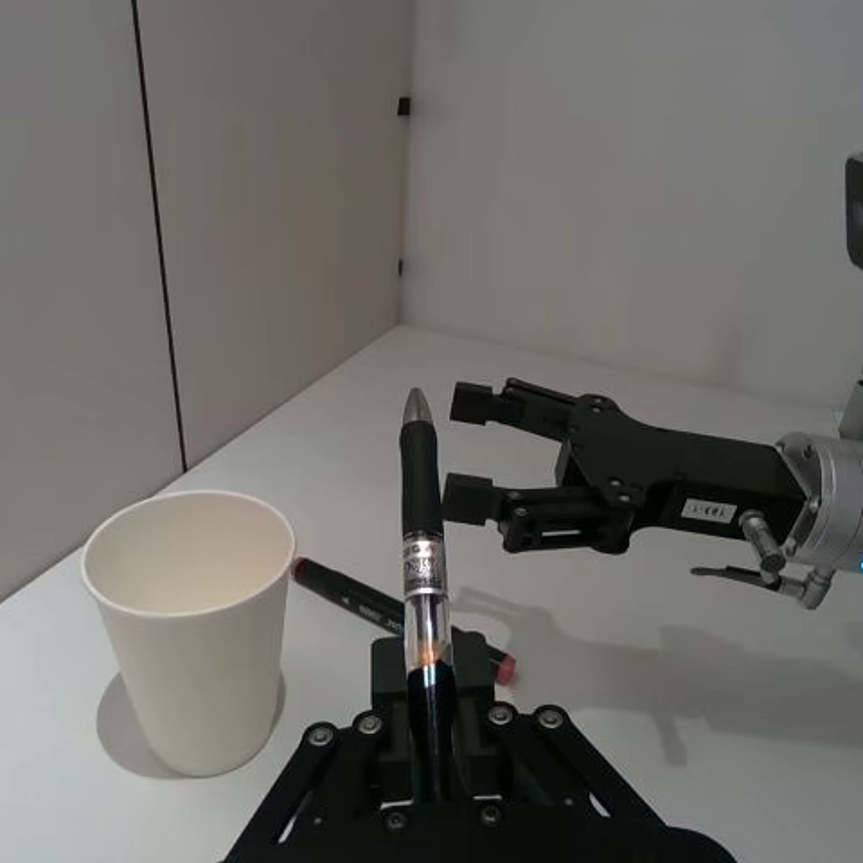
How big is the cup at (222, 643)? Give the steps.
Real span ~ 12.9 cm
Endpoints: (164, 494), (262, 746)
Apparent span = sqrt((262 - 164)**2 + (746 - 494)**2) = 270 px
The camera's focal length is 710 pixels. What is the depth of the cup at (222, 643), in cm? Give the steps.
Distance = focal length * real span / apparent span = 710 * 12.9 / 270 = 33.9 cm
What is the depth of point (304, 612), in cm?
43.5
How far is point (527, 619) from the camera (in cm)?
44.5
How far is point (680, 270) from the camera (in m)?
0.752
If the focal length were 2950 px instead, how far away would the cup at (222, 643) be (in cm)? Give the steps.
Distance = focal length * real span / apparent span = 2950 * 12.9 / 270 = 140.9 cm
